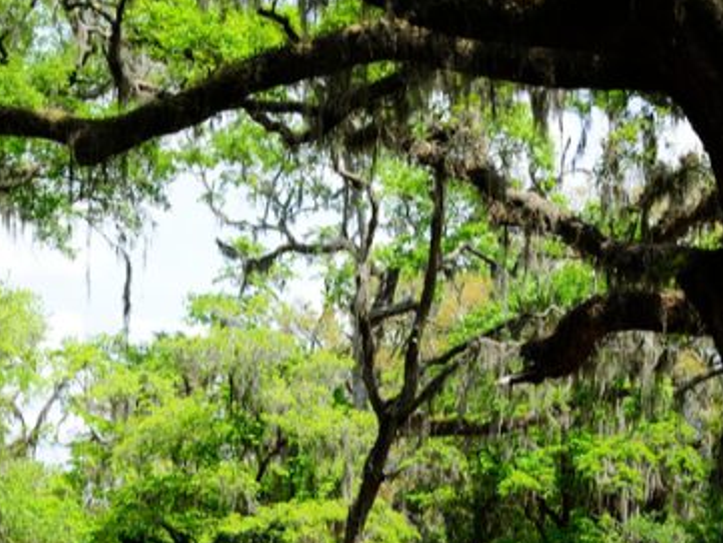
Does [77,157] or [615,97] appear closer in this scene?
[77,157]

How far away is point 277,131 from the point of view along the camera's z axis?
64.8 feet

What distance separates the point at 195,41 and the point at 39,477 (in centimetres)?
1872

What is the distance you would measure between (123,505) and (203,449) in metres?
1.66

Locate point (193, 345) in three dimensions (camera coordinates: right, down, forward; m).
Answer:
(-2.91, 1.28, 33.59)

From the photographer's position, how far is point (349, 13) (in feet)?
76.9

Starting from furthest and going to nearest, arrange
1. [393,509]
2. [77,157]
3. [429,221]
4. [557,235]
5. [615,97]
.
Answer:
1. [393,509]
2. [429,221]
3. [615,97]
4. [557,235]
5. [77,157]

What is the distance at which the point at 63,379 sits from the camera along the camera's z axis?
41533 mm

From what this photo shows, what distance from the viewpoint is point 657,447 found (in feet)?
100

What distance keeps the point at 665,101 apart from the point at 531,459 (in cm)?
1255

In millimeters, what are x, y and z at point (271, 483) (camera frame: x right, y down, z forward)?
(-1528, 3598, 32858)

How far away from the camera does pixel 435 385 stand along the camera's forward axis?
86.8 feet

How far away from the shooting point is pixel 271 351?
1299 inches

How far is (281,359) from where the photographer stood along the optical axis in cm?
3300

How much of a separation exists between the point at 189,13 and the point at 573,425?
31.8ft

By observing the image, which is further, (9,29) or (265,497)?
(265,497)

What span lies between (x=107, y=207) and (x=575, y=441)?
869 cm

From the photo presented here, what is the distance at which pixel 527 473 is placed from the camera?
31.0 metres

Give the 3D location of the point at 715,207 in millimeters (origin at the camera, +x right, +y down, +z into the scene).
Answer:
(3471, -624, 19360)

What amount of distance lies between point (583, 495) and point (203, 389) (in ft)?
22.3

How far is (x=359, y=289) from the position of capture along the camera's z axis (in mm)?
26796

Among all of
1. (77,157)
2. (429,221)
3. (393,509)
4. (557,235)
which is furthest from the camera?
(393,509)

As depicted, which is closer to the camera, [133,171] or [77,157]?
[77,157]
